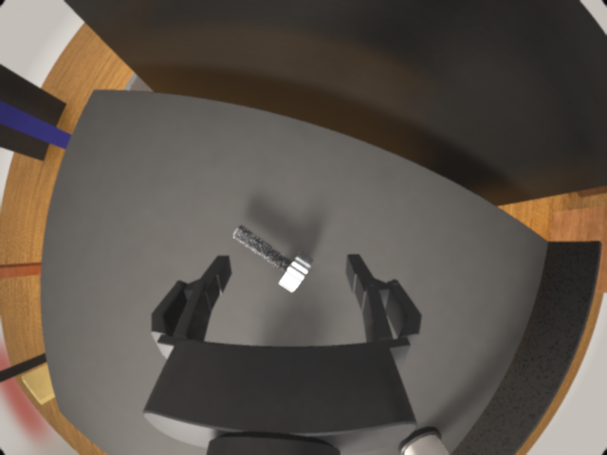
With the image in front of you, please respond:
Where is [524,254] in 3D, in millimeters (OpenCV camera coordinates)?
(422, 52, 303)

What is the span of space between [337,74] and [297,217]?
0.251m

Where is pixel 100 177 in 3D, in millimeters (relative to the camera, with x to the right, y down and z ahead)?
(-382, -93, 314)

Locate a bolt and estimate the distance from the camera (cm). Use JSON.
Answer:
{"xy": [275, 258], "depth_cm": 27.5}

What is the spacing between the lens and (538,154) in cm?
25.1

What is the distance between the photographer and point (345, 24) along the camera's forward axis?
0.706ft

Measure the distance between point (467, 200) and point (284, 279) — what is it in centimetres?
30.5

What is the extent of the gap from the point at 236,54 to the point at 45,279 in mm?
671

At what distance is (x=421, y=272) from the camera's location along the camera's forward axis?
0.996 ft

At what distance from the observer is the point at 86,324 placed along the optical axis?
301 mm

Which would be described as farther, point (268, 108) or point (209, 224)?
point (268, 108)

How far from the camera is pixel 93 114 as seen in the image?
32.1 centimetres

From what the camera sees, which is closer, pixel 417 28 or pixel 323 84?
pixel 417 28

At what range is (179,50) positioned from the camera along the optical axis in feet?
1.097

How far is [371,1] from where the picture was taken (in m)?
0.166

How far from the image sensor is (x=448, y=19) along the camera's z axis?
14.6 centimetres

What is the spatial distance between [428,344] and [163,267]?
16.75 inches

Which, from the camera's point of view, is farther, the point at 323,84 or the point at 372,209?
the point at 323,84
